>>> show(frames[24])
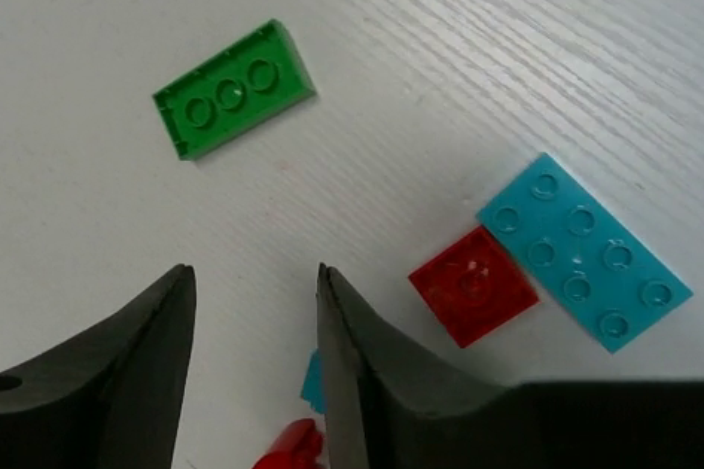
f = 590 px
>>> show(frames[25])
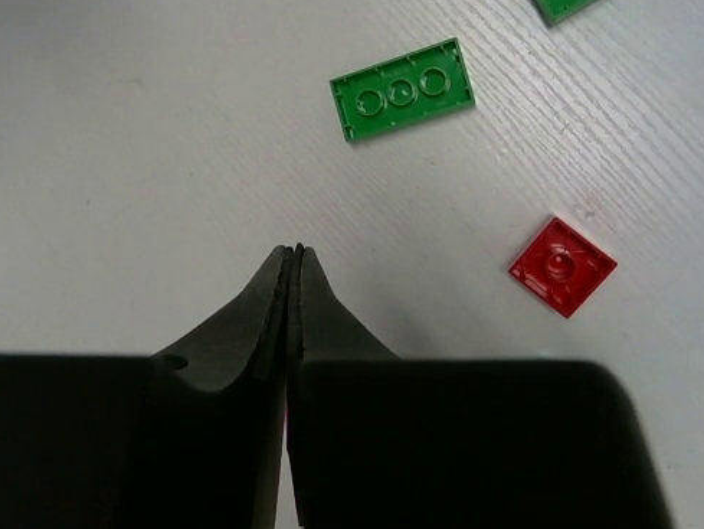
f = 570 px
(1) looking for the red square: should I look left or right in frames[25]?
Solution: Right
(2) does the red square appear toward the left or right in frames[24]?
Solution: Right
